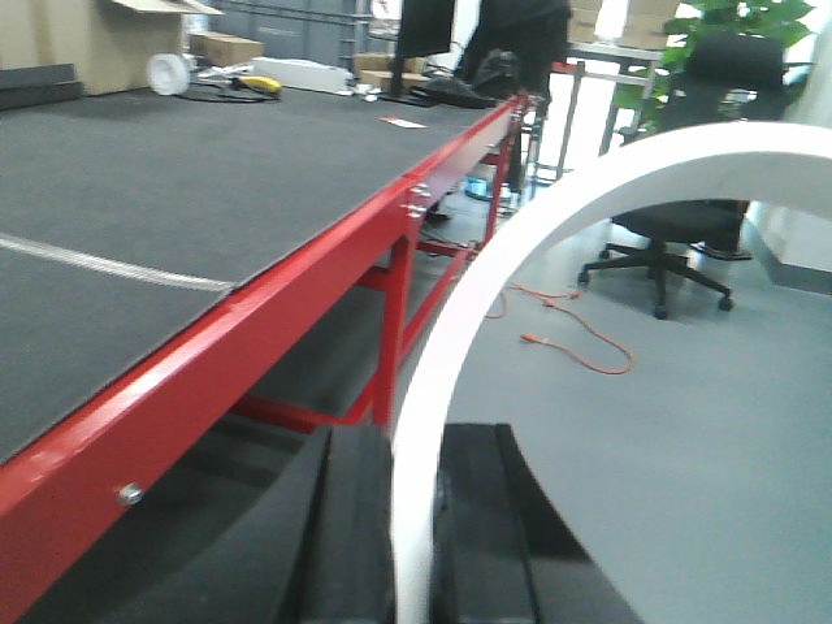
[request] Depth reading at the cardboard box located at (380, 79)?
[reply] ~93.4 inches
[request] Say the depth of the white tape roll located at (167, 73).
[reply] ~71.5 inches
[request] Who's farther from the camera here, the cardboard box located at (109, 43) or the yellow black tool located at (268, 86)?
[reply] the yellow black tool
